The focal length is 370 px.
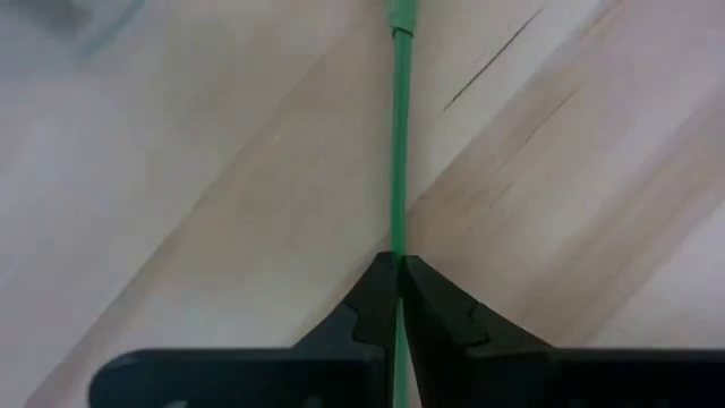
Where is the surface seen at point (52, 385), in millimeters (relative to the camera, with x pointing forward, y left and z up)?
(126, 108, -62)

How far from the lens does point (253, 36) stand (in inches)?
4.42

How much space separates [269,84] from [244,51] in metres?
0.012

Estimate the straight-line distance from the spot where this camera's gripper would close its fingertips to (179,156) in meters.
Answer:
0.079

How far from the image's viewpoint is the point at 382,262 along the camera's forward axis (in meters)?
0.100

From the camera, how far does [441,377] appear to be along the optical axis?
68mm

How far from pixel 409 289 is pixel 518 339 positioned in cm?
3.1

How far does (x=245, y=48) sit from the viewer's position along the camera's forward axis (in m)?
0.113

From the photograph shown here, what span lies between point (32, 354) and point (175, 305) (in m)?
0.051

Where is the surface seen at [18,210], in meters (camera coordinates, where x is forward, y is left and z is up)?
(0.116, 0.111, -0.001)

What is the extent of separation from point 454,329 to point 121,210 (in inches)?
4.38

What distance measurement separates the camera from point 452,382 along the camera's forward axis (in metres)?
0.062

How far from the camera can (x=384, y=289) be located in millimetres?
80

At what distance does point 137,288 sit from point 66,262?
0.024 meters

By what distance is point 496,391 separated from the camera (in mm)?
46

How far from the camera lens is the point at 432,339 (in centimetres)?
7.3

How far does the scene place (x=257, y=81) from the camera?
114 millimetres

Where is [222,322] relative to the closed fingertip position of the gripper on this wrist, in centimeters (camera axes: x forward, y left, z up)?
(1.5, 5.9, -2.0)

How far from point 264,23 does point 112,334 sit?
4.53 inches

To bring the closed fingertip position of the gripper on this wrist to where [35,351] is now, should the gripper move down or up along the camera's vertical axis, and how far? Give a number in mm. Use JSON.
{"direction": "down", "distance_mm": 30}

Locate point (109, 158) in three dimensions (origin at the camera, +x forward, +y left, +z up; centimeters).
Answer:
(11.5, 8.1, 1.6)
